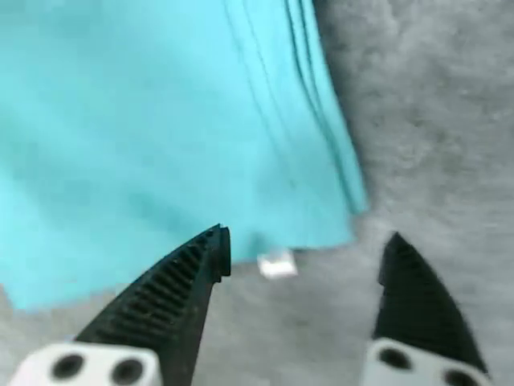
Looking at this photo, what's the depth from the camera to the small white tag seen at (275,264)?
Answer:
168 mm or so.
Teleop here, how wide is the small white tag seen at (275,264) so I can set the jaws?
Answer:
17 mm
